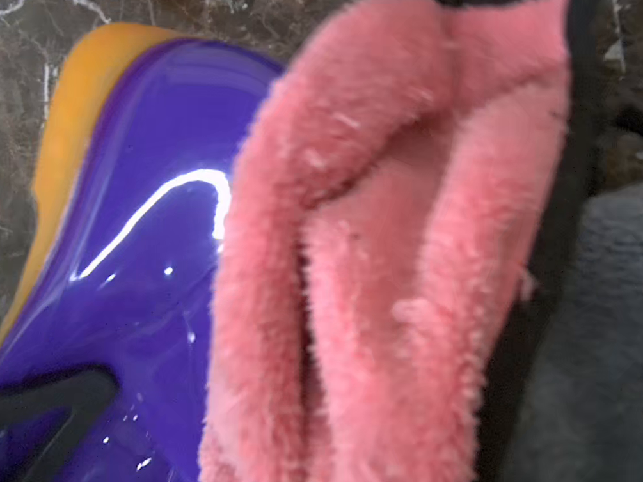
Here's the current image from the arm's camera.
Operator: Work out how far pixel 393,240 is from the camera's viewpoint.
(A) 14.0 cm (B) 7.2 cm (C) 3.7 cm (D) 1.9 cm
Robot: B
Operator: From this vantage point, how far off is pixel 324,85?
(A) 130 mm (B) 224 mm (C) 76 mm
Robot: C
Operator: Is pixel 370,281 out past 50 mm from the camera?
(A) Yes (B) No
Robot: A
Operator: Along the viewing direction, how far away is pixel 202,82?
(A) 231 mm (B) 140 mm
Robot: B
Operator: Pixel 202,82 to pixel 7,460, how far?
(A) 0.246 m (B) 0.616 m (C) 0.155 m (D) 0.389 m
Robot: C
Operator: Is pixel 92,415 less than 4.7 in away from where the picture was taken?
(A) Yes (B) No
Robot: B
